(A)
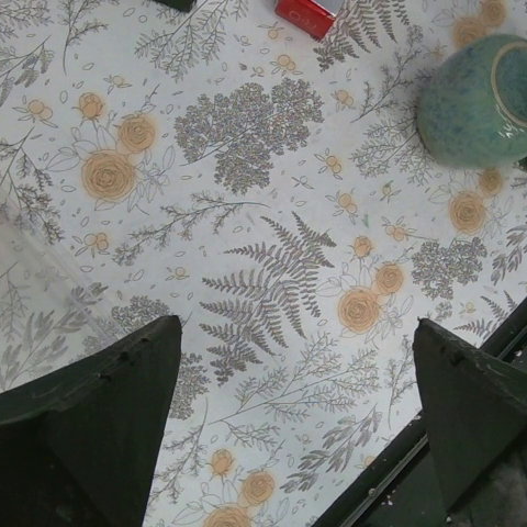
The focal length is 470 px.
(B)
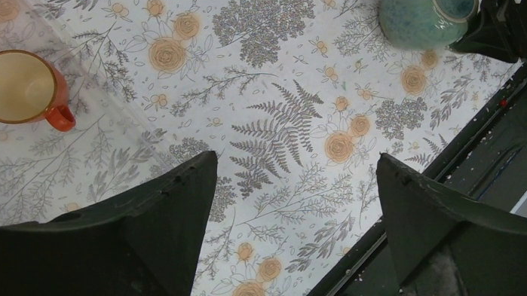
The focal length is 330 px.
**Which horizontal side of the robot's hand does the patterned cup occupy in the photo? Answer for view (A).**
right

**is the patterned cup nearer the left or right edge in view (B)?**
right

